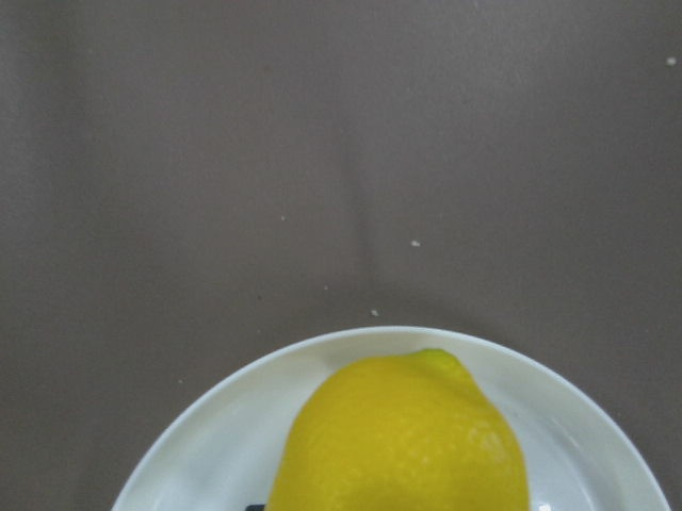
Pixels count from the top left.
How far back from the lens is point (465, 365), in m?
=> About 0.161 m from the camera.
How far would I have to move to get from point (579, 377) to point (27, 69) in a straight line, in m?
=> Roughly 0.221 m.
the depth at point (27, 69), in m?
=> Its depth is about 0.171 m.
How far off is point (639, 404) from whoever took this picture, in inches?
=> 6.9 in or so.
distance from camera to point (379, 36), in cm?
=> 17.8 cm.
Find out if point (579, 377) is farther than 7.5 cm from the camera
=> yes
